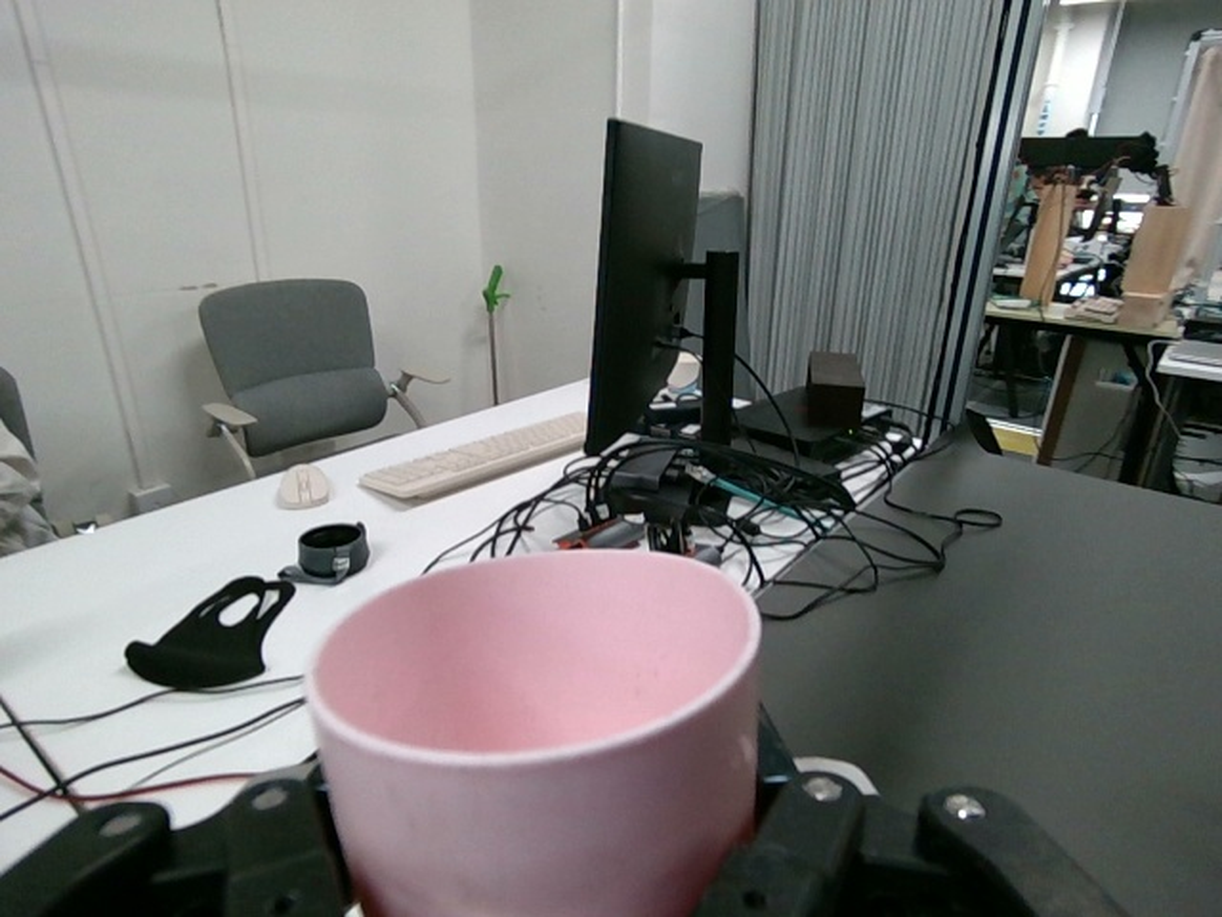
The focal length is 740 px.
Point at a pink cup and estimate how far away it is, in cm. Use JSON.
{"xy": [541, 715], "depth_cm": 15.0}
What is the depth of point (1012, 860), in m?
0.095
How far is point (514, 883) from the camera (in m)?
0.089
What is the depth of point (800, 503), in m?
0.952
